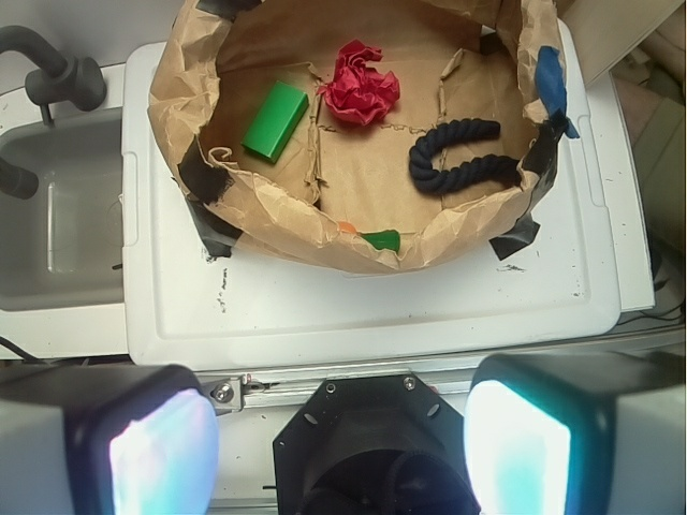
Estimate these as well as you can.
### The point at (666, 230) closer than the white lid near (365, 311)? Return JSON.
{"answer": false}

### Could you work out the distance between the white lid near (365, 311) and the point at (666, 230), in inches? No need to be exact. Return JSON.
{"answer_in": 16}

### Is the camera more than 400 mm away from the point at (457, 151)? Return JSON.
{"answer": false}

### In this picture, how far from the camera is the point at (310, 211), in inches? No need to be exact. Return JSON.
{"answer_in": 7}

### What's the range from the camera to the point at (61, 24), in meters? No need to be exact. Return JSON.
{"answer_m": 0.28}

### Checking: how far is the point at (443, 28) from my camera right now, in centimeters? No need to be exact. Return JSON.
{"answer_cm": 29}

